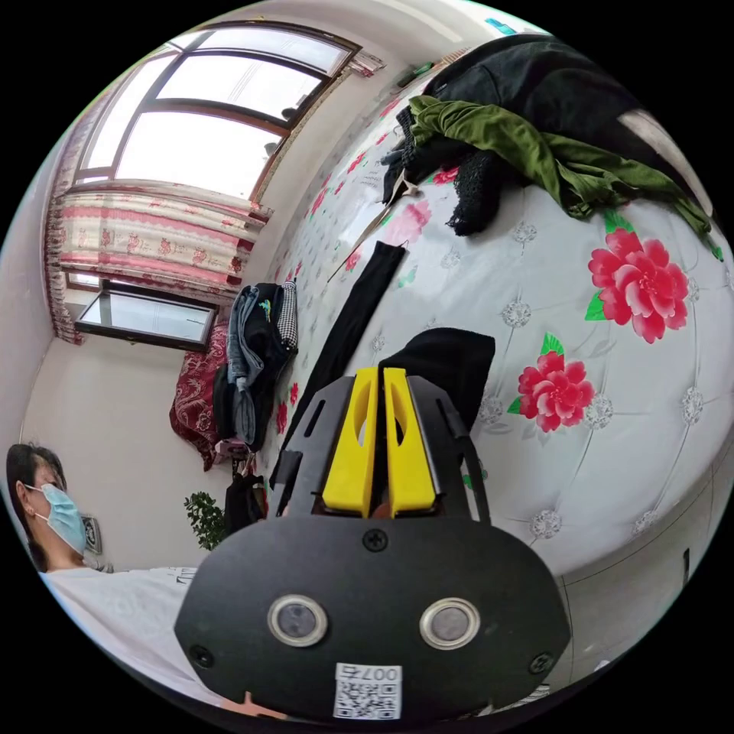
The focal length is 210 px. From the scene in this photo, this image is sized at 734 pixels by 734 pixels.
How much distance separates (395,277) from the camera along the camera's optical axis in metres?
0.434

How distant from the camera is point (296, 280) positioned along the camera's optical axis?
1.104 metres

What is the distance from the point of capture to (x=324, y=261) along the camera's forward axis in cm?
79.2

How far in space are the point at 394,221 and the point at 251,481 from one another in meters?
1.363

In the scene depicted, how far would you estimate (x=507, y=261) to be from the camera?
0.812 feet

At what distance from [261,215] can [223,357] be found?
1.322m

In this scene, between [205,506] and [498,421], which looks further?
[205,506]

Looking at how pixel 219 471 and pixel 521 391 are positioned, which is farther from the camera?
pixel 219 471

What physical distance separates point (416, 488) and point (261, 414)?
45.99 inches

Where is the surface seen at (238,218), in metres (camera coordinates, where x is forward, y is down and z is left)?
(1.309, -1.304, 1.085)

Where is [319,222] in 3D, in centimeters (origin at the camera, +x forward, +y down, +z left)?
(100.6, -84.8, 27.4)

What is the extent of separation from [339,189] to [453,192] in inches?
36.27

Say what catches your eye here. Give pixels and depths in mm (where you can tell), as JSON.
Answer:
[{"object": "pants", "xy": [451, 362]}, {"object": "bed cover", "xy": [535, 282], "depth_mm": 215}, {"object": "green garment", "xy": [535, 145]}, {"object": "white shirt", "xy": [114, 604]}]

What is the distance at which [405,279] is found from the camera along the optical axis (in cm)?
41.0

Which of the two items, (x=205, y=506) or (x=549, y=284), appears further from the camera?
(x=205, y=506)

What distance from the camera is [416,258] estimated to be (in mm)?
393

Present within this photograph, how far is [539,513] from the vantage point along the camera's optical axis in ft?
0.552

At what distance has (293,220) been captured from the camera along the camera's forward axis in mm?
1506
